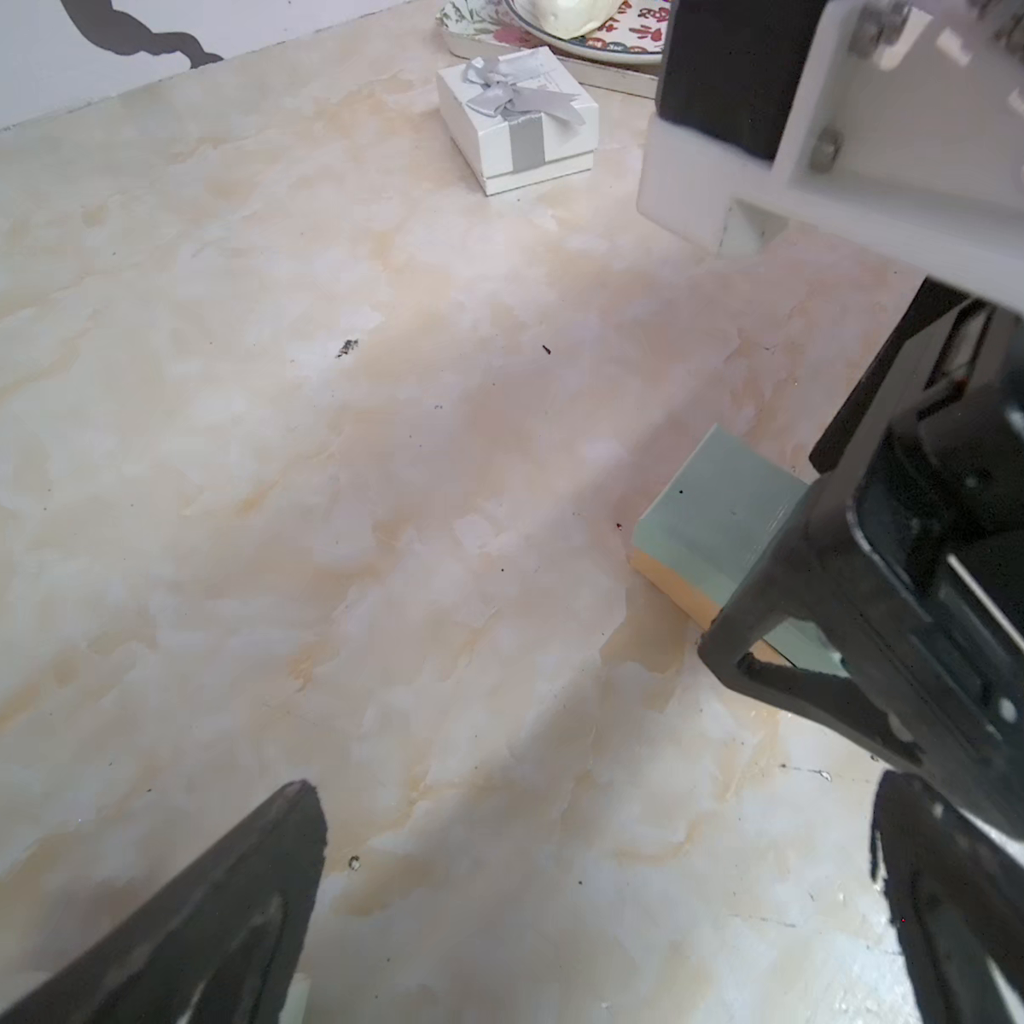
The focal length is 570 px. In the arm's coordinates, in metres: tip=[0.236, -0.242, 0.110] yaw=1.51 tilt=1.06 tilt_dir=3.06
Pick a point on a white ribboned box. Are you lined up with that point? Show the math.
White ribboned box: at (520, 147)
Spot straight below the gripper: (583, 852)
Gap right in the picture ≈ -0.039 m
Gap up in the picture ≈ 0.328 m
Picture right, in the arm's axes = (cos(yaw), sin(yaw)) = (cos(1.51), sin(1.51)) = (0.061, 0.998)
Picture up, in the arm's axes = (-sin(yaw), cos(yaw)) = (-0.998, 0.061)
Move = gap right · picture right + gap up · picture up = -0.039 · (0.061, 0.998) + 0.328 · (-0.998, 0.061) = (-0.330, -0.019) m
Goal = tip + move = (0.236, -0.242) + (-0.330, -0.019) = (-0.094, -0.261) m
Distance to move = √((-0.330)² + (-0.019)²) = 0.331 m
Lined up (within 0.02 m)? 0.331 ≥ 0.02, so no
